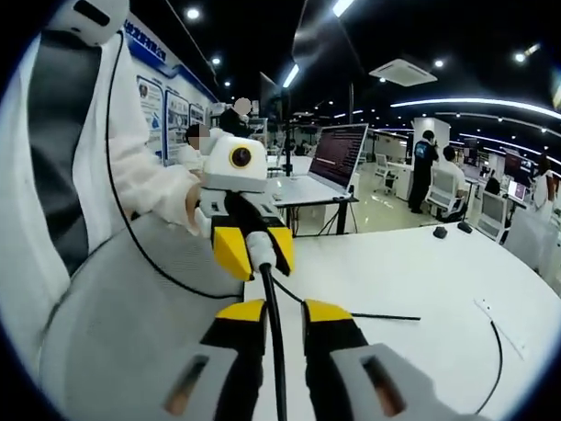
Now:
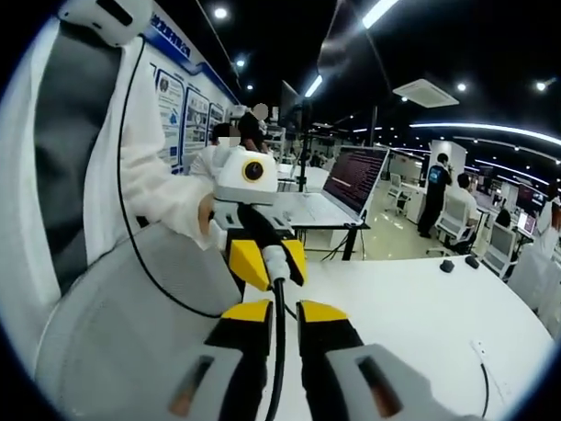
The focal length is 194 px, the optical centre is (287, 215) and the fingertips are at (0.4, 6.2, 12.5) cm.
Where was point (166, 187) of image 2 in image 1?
[154, 180]
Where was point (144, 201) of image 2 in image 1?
[133, 195]
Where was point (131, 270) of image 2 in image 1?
[130, 257]
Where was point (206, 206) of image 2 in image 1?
[193, 196]
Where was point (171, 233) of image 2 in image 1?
[163, 222]
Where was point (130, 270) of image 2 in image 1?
[129, 257]
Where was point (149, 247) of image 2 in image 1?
[145, 235]
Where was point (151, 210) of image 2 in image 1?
[141, 203]
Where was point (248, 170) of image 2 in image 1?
[235, 156]
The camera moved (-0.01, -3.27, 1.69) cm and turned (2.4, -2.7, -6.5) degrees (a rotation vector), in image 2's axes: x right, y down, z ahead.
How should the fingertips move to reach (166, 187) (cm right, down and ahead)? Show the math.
In image 1: (154, 180)
Lens distortion: too large to triangulate
Estimated depth ≈ 26.4 cm
Right of the camera ≈ -19.3 cm
Down from the camera ≈ -4.4 cm
From the fingertips = (right, down, depth) - fingertips = (-19.3, -4.4, 26.4) - (0.4, 6.2, 12.5) = (-19.7, -10.6, 13.9) cm
Between the fingers? no
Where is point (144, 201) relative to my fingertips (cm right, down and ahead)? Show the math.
In image 1: (133, 195)
Lens distortion: too large to triangulate
Estimated depth ≈ 24.3 cm
Right of the camera ≈ -22.4 cm
Down from the camera ≈ -2.2 cm
From the fingertips = (right, down, depth) - fingertips = (-22.4, -2.2, 24.3) - (0.4, 6.2, 12.5) = (-22.8, -8.4, 11.8) cm
Between the fingers? no
